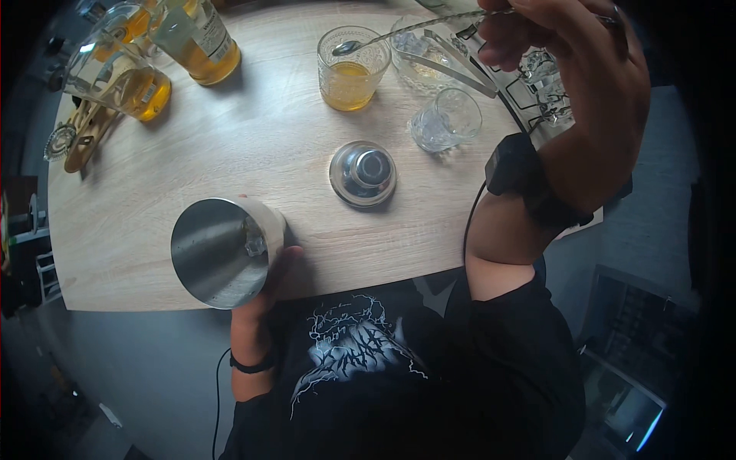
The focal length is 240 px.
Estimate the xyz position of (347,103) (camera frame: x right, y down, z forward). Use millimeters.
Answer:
(0, -171, 264)

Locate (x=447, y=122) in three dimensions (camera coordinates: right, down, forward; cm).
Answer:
(14.7, -16.8, 29.1)

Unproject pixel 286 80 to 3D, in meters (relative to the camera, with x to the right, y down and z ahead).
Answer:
(-0.087, -0.225, 0.275)

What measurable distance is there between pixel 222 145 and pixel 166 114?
0.137 meters

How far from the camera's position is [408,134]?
0.305 meters

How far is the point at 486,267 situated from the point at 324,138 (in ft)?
0.892

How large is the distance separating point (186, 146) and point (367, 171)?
271 millimetres

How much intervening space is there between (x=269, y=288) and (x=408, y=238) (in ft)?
0.650

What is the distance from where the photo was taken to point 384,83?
0.287 metres

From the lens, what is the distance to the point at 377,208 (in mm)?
316

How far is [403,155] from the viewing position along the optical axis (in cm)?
30.9

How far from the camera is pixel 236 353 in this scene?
11.51 inches

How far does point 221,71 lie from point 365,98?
0.221 meters

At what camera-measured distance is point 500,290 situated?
8.90 inches

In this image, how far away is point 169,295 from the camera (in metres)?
0.298

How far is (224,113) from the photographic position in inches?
10.76

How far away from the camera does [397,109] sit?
0.297m
